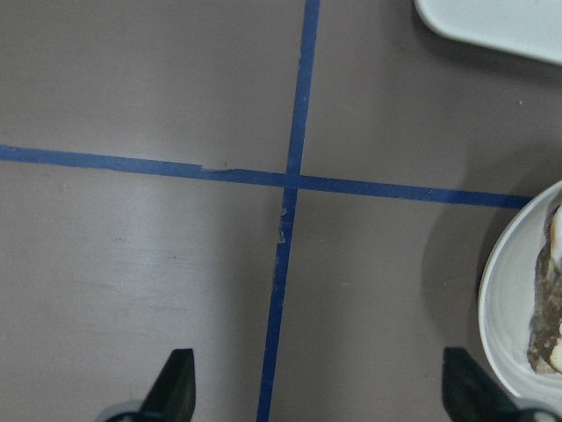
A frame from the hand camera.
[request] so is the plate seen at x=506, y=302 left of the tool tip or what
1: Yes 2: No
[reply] 2
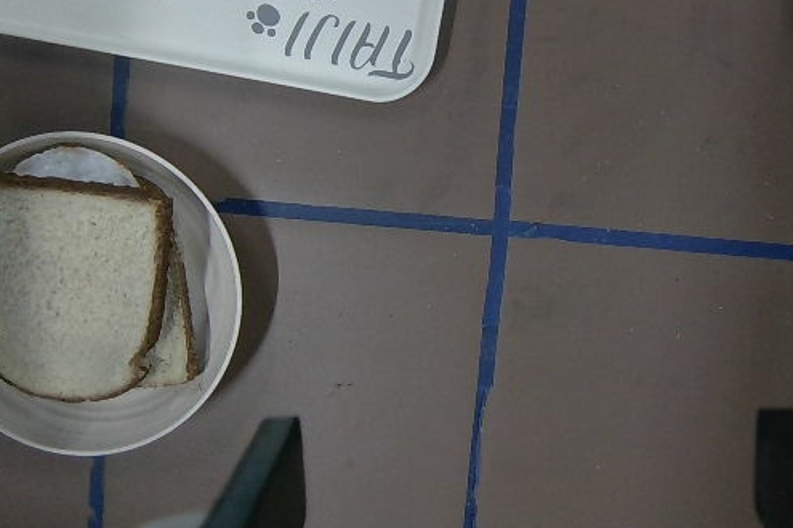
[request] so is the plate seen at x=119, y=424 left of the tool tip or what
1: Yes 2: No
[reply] 1
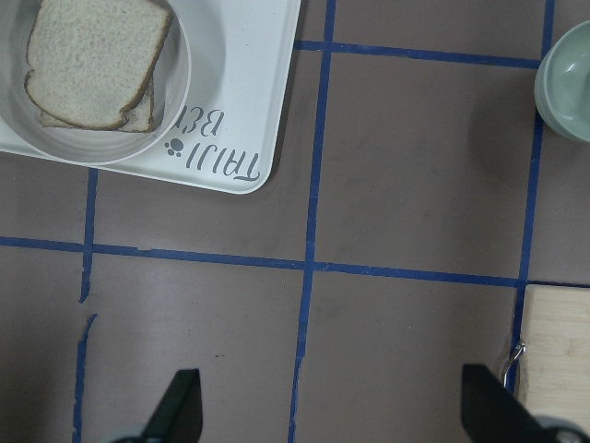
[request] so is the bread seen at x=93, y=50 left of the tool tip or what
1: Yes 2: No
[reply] 1
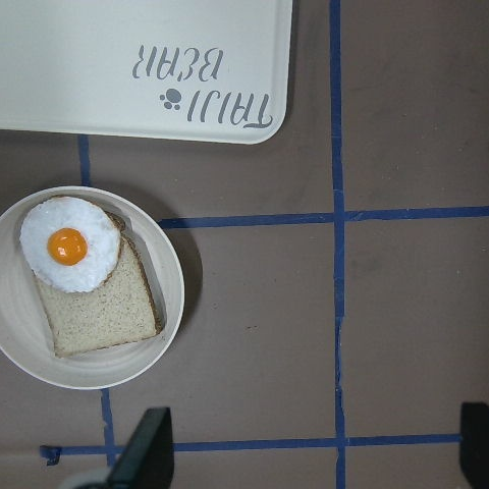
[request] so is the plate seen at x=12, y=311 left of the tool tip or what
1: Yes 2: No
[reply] 1
